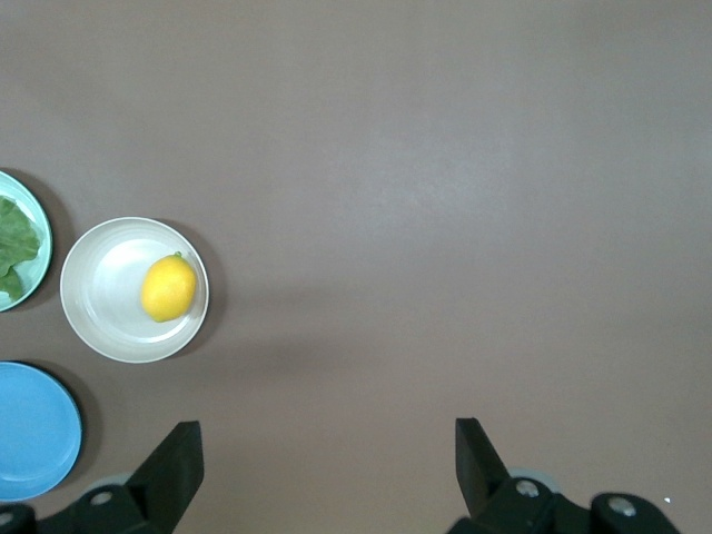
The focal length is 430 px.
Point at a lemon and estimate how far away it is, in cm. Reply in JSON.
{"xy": [169, 283], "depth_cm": 53.9}
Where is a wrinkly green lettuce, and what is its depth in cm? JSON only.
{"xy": [18, 236], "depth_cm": 57.4}
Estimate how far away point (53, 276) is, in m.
0.60
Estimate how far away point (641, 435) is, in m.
0.64
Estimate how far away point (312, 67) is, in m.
0.58
